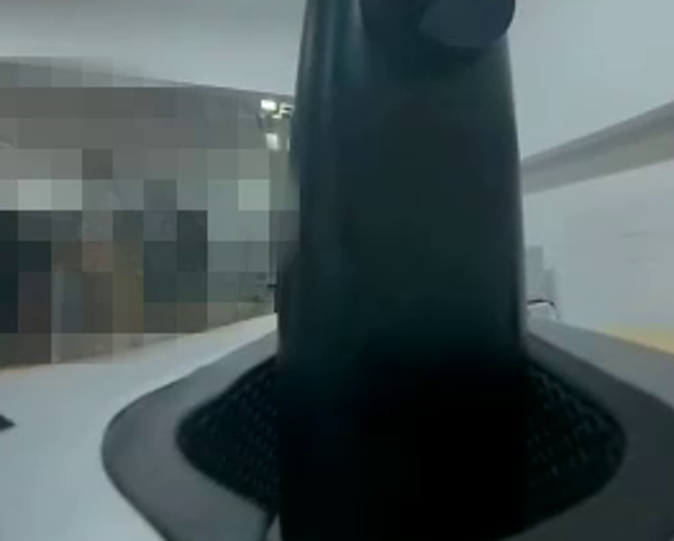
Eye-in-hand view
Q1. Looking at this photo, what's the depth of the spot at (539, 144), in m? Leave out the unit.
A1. 1.79

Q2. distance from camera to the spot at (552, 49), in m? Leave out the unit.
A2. 1.54

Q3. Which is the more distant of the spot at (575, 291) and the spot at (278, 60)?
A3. spot at (278, 60)

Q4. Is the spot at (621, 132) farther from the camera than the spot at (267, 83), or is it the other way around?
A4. spot at (267, 83)

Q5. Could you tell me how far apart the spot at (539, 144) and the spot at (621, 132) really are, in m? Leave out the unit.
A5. 0.52

